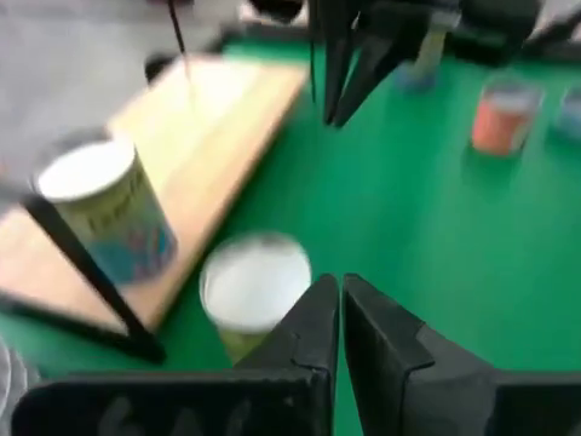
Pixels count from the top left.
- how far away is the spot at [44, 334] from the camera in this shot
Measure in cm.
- About 33.6 cm from the camera.
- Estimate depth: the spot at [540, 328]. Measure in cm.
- The camera is 29.5 cm from the spot at [540, 328].
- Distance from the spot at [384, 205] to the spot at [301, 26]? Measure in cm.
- Approximately 42.1 cm.
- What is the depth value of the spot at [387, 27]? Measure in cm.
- Close to 22.6 cm.
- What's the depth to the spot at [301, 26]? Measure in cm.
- I'd say 66.9 cm.
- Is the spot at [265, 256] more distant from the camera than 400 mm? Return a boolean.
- false
